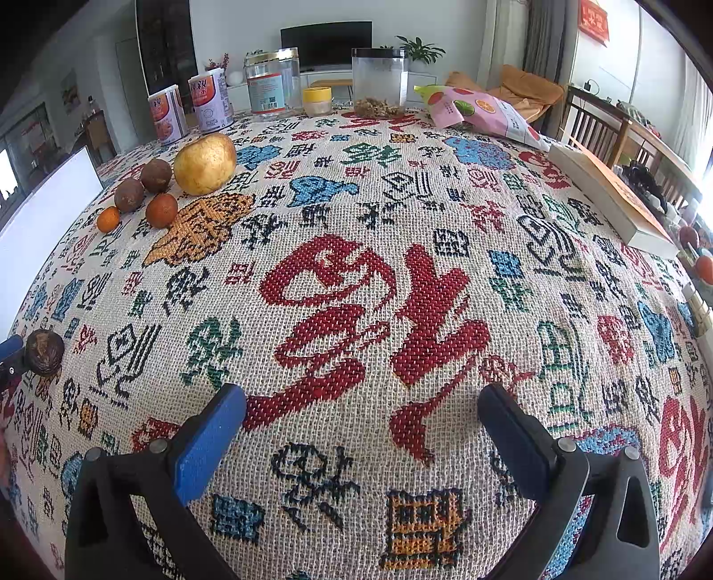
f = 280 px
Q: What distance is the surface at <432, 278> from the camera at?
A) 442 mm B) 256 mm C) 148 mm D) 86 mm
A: C
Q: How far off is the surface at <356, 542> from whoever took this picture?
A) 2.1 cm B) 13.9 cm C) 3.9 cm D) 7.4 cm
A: D
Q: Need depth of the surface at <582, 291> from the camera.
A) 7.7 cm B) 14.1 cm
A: B
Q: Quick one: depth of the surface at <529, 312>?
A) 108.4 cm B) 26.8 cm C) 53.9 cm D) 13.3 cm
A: D
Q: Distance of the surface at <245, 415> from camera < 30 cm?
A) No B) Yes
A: B
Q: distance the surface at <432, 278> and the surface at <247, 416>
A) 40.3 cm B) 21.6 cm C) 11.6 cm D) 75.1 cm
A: C
